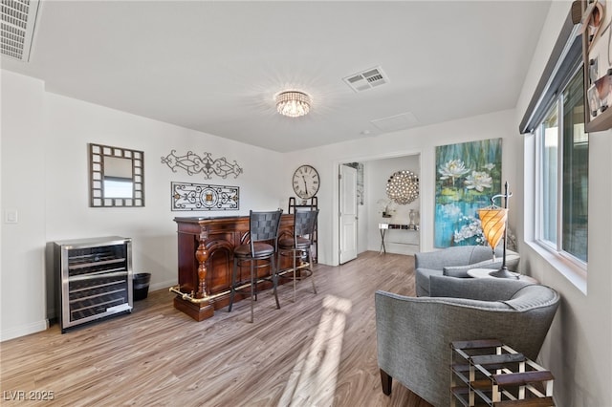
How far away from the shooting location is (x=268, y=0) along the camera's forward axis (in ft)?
4.85

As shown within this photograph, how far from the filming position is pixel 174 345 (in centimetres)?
214

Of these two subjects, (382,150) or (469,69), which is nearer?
(469,69)

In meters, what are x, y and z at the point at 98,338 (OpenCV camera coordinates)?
(-1.93, 1.25, 2.26)

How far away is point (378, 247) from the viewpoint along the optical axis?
6375 millimetres

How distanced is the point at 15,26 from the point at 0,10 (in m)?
0.13

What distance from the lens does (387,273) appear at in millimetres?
4316

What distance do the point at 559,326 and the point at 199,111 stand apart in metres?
3.90

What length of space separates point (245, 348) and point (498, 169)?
144 inches

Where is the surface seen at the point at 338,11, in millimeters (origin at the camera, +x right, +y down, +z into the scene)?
(213, -1237, 1571)

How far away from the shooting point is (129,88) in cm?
259

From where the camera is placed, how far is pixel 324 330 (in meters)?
2.42

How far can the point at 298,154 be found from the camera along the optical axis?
5.52 metres

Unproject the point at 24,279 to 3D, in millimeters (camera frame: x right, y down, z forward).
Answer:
(-2697, 728, 2332)

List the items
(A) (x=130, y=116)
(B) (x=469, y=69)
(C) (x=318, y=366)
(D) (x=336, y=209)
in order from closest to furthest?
(C) (x=318, y=366), (B) (x=469, y=69), (A) (x=130, y=116), (D) (x=336, y=209)

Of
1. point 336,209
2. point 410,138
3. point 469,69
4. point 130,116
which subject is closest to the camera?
point 469,69

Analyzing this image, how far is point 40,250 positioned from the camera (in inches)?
95.8

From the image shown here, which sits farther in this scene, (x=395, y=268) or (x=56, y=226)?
(x=395, y=268)

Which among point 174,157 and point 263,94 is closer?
point 263,94

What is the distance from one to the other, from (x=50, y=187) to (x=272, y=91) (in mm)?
2696

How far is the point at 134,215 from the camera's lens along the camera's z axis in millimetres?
3354

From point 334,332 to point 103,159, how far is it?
3439 mm

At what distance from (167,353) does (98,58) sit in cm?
256
